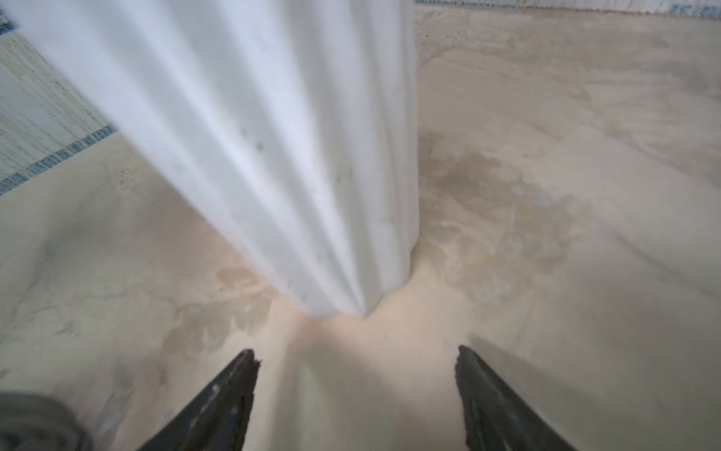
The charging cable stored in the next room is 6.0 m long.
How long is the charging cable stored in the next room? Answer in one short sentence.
The charging cable is 6.0 m long.
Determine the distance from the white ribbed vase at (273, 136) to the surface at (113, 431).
roughly 15.2 cm
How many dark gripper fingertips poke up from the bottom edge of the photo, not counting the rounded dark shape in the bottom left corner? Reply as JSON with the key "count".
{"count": 2}
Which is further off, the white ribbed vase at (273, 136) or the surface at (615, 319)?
the surface at (615, 319)
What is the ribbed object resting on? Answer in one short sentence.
It is resting on a beige, marble-patterned surface.
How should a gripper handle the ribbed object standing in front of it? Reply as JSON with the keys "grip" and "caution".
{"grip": "close the fingers evenly on opposite sides", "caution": "squeeze gently and keep it upright so it does not tip over"}
